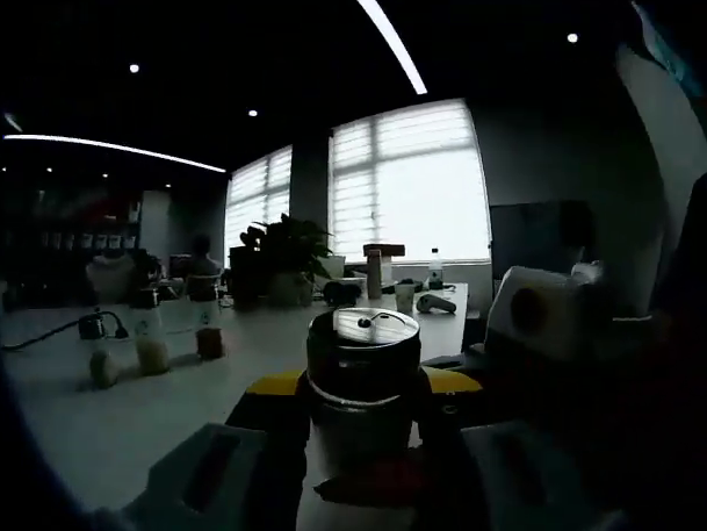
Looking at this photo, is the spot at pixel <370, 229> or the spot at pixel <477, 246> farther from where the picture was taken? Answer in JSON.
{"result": "spot at pixel <370, 229>"}
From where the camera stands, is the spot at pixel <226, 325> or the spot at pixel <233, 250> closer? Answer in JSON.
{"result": "spot at pixel <226, 325>"}
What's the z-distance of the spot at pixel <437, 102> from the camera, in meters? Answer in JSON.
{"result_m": 2.12}
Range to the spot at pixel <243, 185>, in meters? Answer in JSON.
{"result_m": 3.70}
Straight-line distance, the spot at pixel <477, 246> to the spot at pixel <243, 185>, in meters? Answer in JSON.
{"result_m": 3.65}
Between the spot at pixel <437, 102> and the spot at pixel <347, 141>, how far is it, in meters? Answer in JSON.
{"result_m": 1.16}
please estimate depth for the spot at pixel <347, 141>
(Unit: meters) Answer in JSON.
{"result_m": 2.69}
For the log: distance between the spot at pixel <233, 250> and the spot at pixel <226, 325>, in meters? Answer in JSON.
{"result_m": 0.59}
